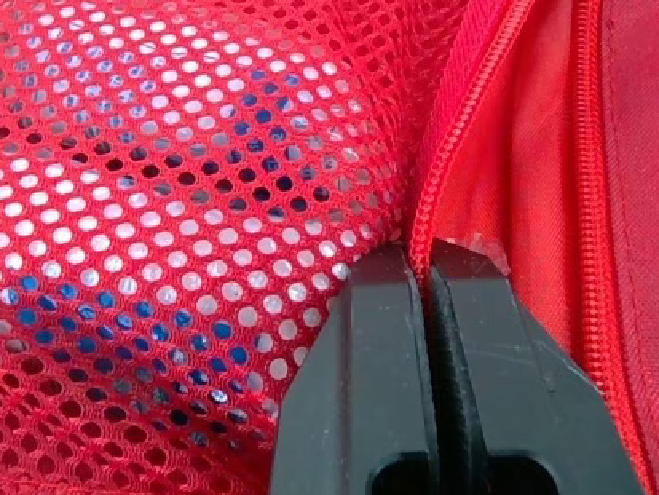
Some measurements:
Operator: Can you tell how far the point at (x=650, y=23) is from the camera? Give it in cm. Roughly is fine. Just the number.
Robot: 12
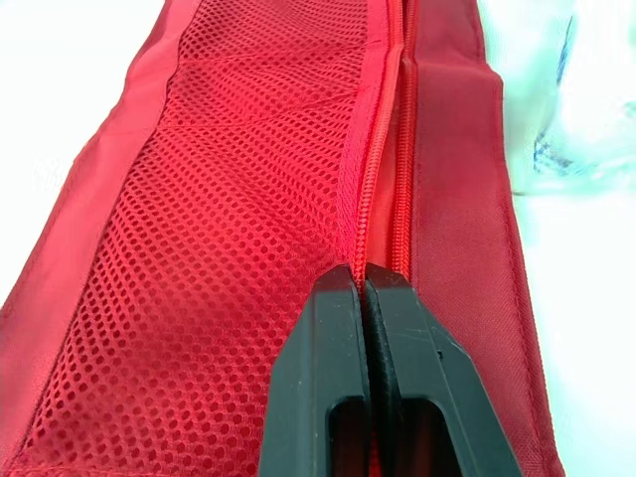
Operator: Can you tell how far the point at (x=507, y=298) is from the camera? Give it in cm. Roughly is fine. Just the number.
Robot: 11
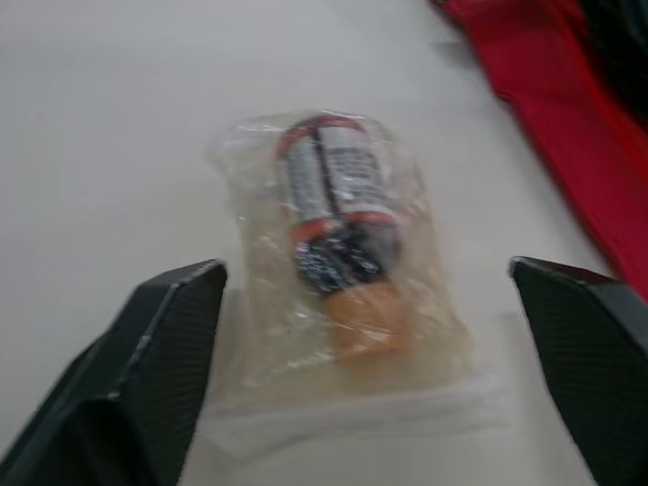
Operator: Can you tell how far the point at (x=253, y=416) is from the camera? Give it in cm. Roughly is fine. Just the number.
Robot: 10
